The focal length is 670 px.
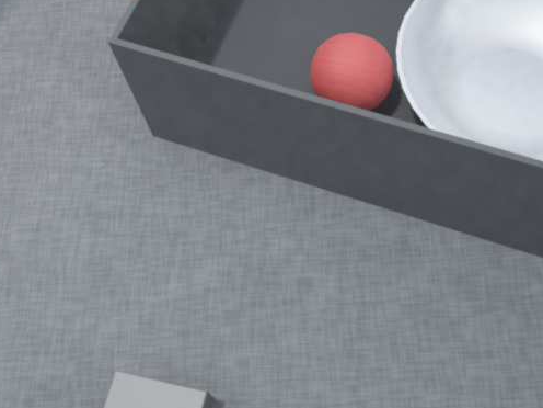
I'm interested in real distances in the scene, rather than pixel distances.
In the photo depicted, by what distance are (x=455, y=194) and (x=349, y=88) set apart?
0.354 feet

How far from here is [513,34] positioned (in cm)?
52.9

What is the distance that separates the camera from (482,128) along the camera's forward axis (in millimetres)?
499

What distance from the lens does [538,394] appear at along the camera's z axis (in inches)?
16.89

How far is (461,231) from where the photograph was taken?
475mm

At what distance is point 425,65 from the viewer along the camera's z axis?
0.509 metres

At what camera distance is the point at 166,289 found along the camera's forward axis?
476 mm

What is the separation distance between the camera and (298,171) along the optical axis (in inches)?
19.09

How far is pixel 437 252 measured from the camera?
0.471 metres

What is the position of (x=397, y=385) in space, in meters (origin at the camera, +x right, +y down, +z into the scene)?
(0.083, 0.119, 0.438)

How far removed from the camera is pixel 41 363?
462 mm

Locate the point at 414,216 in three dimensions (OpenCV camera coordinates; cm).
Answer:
(10.4, 0.9, 48.1)

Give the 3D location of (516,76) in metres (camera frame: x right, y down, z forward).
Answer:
(0.193, -0.101, 0.516)
